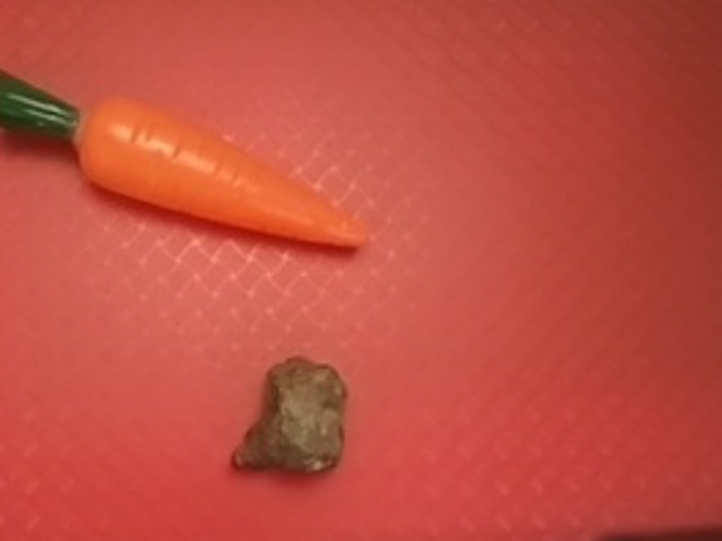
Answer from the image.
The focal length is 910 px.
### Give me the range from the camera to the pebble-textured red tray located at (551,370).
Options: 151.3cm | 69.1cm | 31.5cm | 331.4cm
31.5cm

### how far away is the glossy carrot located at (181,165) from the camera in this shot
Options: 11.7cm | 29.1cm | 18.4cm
29.1cm

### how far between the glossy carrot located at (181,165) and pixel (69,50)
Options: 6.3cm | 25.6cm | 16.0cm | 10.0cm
6.3cm

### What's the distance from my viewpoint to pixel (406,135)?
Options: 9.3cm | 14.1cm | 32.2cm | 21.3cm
32.2cm

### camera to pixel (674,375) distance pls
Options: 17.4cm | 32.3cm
32.3cm

